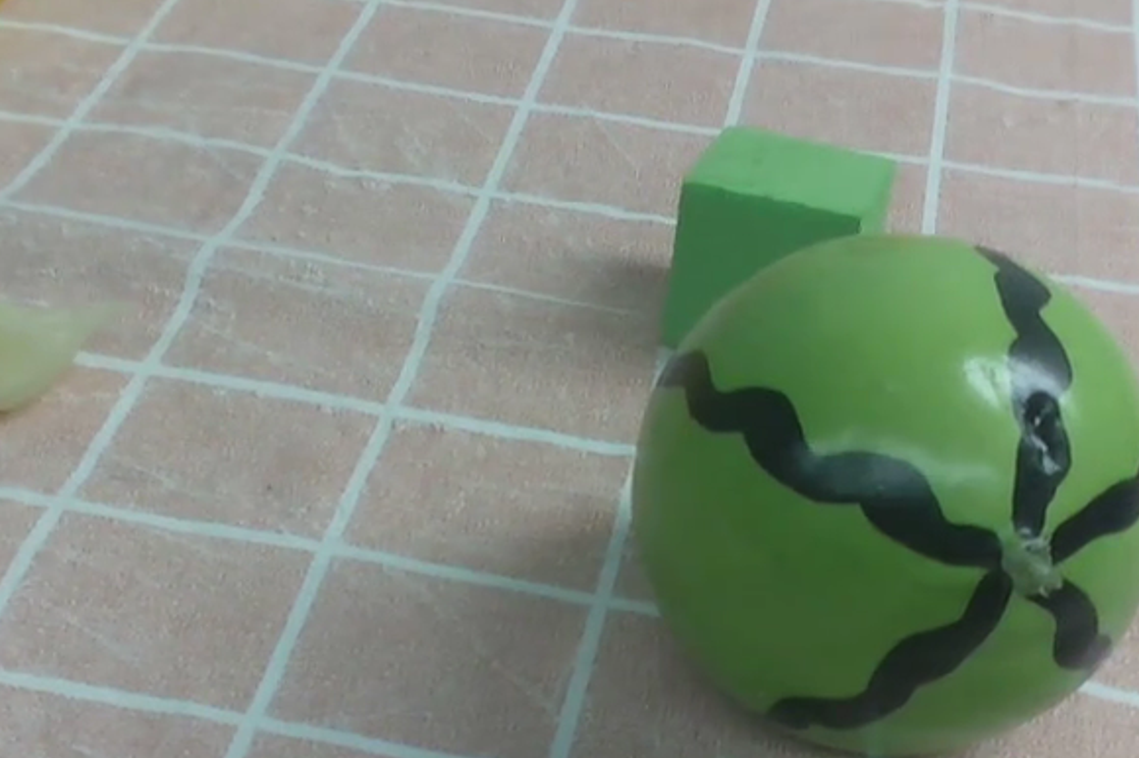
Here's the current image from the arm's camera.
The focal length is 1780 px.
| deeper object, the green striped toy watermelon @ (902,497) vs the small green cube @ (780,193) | small green cube |
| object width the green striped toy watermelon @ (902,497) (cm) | 6.4 |
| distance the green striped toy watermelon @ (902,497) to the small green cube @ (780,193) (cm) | 8.6 |
